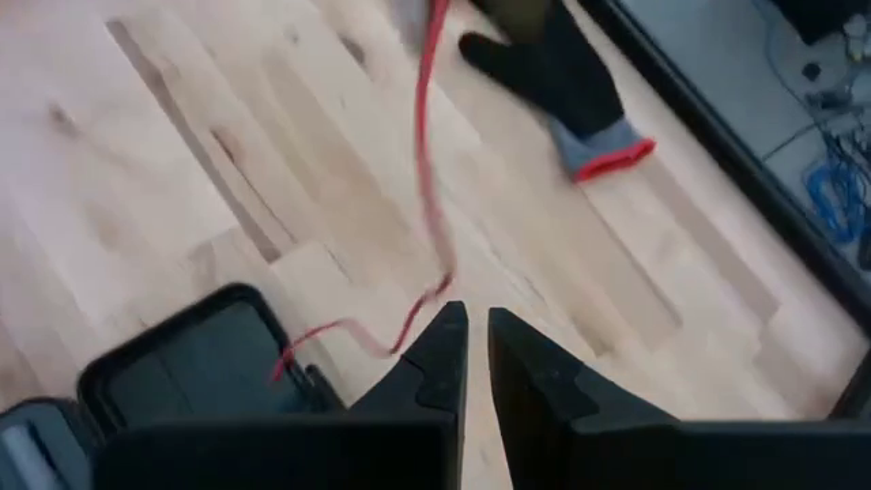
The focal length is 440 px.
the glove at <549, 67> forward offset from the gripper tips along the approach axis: 0.279 m
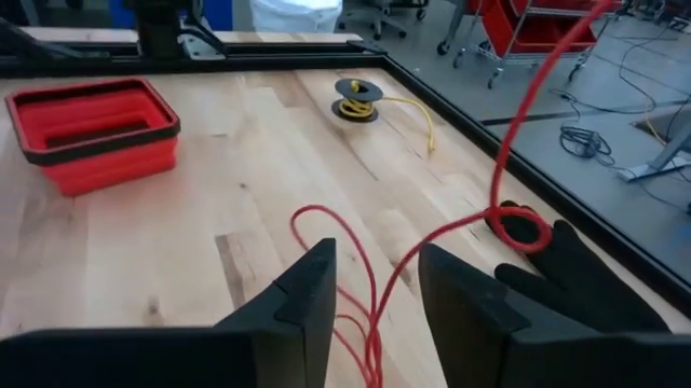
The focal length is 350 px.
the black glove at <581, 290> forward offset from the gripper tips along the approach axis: 0.147 m
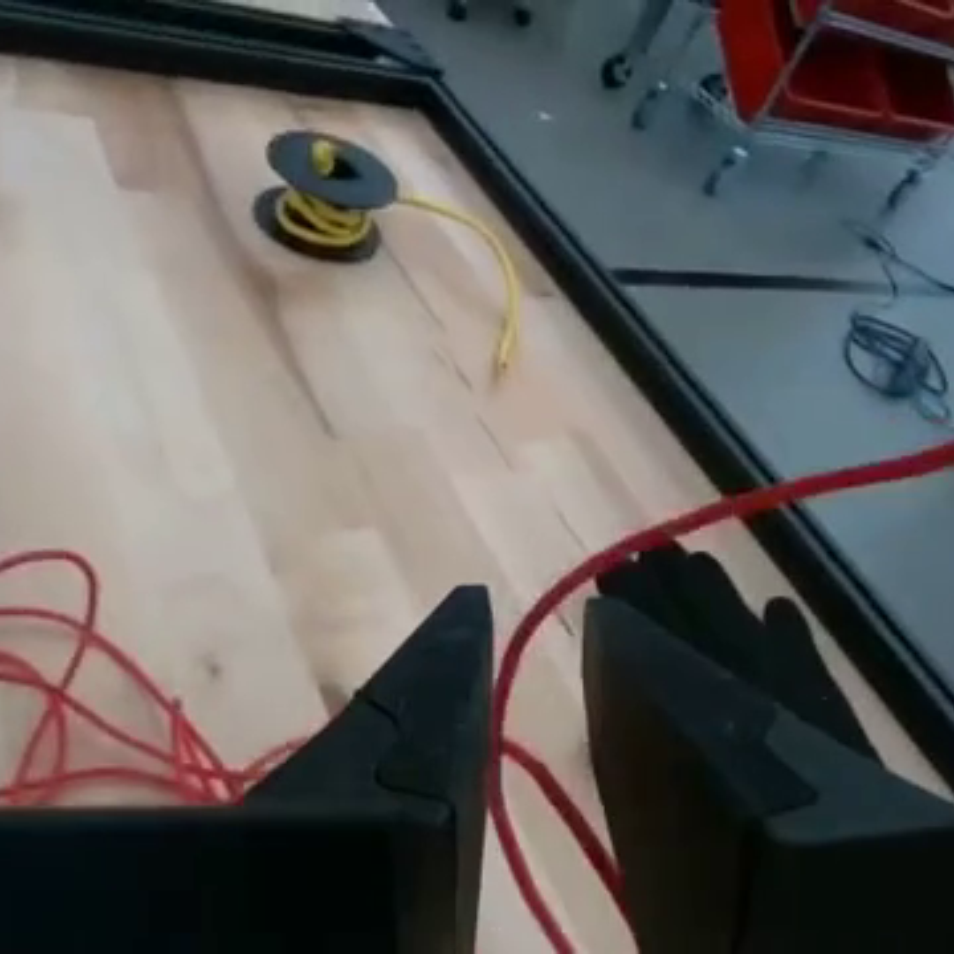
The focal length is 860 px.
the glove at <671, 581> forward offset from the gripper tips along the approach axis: 0.204 m
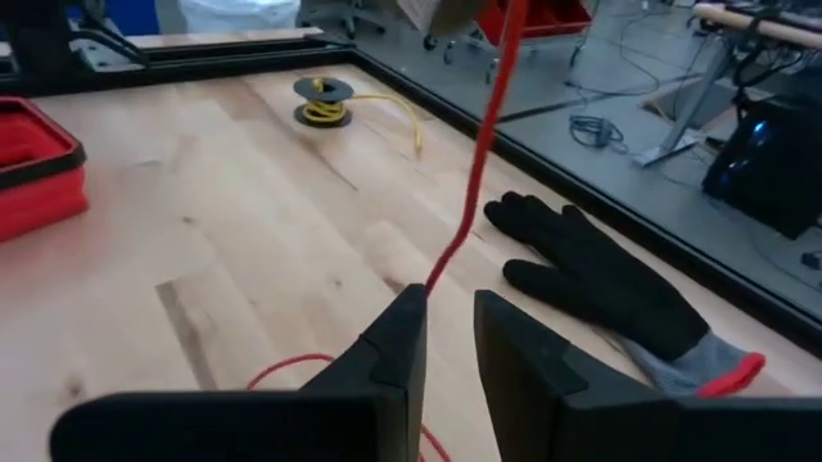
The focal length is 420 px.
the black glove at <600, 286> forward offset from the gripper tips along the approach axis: 0.175 m
